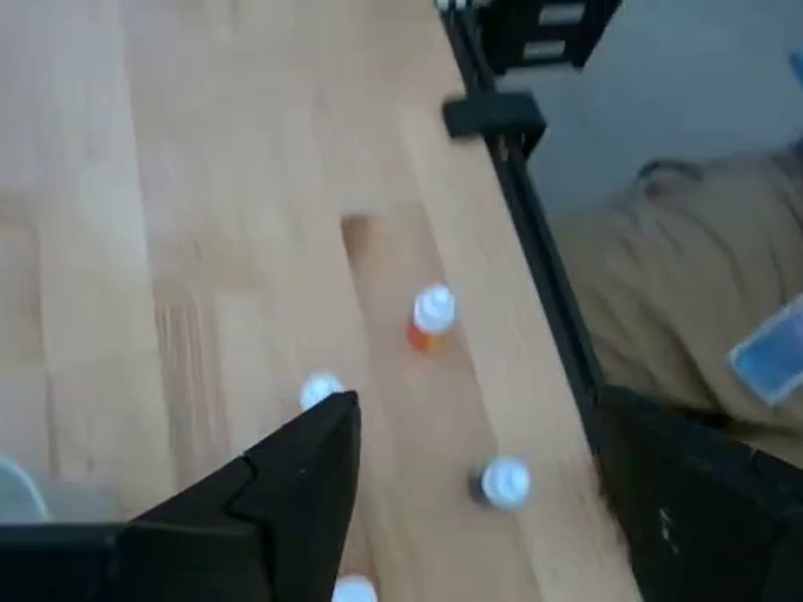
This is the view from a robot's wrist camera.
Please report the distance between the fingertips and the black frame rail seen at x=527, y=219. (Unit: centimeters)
Estimated at 20.6 cm.

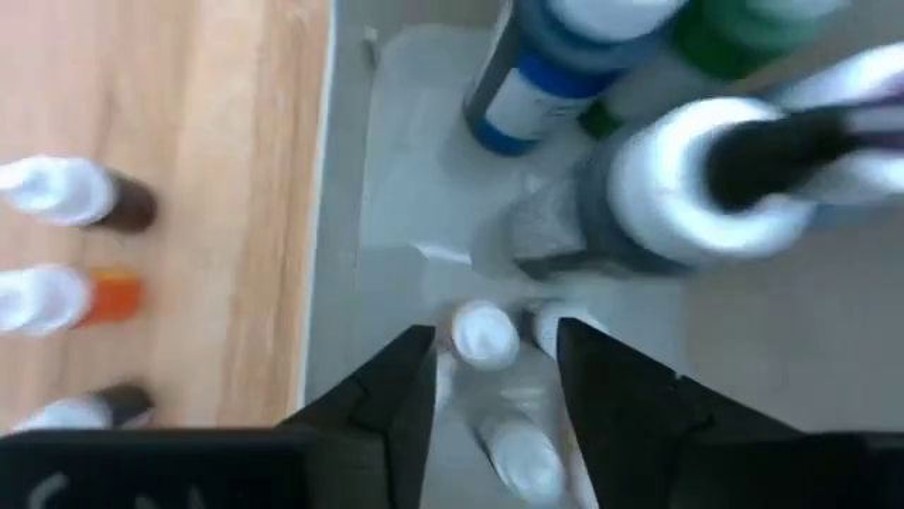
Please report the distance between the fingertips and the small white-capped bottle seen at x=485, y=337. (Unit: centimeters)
Estimated at 2.0 cm.

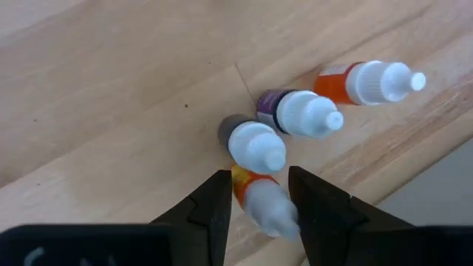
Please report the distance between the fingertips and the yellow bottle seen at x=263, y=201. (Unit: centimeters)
Estimated at 2.3 cm.

